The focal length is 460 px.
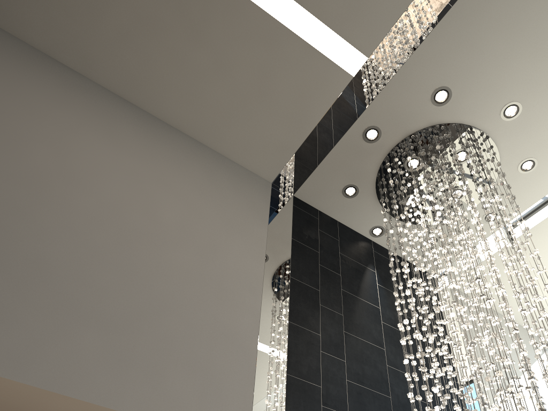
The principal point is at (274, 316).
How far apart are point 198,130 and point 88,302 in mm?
2469

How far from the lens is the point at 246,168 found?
201 inches

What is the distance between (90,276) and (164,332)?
25.8 inches

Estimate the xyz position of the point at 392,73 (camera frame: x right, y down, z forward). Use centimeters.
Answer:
(109, -223, 424)

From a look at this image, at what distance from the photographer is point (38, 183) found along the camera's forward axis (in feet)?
11.4

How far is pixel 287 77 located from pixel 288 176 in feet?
3.56

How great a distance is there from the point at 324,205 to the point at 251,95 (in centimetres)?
152

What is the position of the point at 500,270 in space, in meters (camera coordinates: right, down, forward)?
(3.02, -0.61, 6.15)

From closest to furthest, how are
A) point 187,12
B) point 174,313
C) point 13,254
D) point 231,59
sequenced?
1. point 13,254
2. point 174,313
3. point 187,12
4. point 231,59

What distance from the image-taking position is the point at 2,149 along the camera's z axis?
3453 millimetres

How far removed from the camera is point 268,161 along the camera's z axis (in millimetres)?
5030

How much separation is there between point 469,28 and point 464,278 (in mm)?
2114

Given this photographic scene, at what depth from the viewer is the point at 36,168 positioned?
139 inches

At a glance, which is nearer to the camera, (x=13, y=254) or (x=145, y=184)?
(x=13, y=254)

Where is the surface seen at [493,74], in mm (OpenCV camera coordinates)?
(2000, -2205, 4200)

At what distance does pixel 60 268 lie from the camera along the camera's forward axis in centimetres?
322

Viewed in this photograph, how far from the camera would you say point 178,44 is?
163 inches

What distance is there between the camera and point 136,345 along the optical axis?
3.24 metres

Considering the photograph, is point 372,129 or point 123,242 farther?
point 372,129

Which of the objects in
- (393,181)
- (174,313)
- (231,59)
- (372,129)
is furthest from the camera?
(393,181)

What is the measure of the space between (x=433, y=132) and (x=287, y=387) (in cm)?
293

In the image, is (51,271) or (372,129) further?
(372,129)

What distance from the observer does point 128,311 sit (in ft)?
11.0
